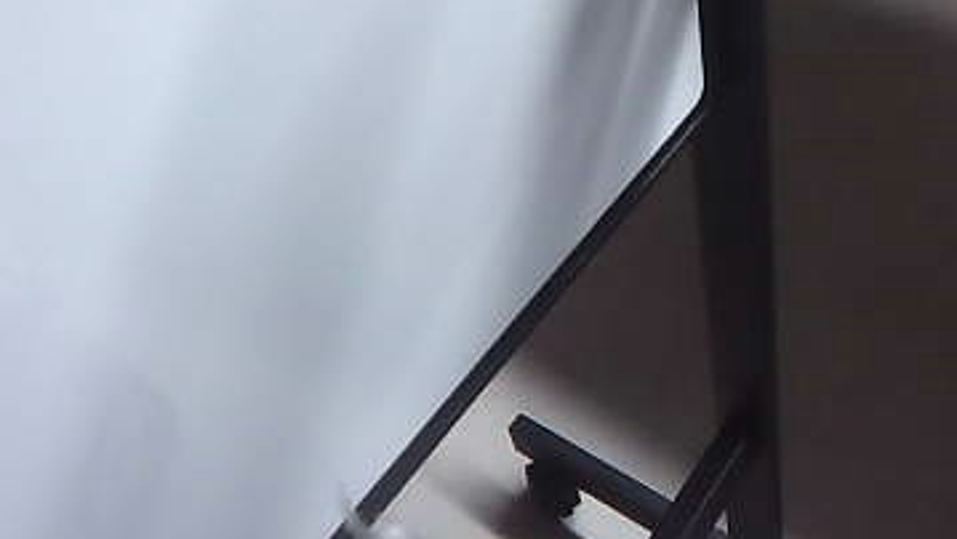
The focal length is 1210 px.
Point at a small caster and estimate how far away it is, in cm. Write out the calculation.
Position in the image: (553, 489)
Edges: (527, 464), (572, 510)
Apparent size = √((572 - 527)² + (510 - 464)²) = 64 px
True size ≈ 6.1 cm
Distance from the camera = focal length · true size / apparent size = 1210 · 6.1 / 64 = 115.3 cm
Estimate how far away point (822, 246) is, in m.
1.391
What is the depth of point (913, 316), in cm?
130.4
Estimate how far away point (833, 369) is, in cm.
127.2
